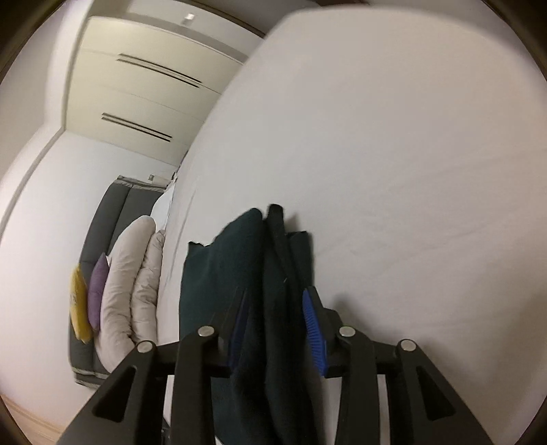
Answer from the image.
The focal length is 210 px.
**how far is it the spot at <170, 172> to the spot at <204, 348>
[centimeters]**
290

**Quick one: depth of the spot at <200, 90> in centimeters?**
176

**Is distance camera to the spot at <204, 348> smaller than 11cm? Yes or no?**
Yes

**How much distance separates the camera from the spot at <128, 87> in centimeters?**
147

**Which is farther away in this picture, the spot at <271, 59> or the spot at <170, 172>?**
spot at <170, 172>

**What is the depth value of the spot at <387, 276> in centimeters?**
11

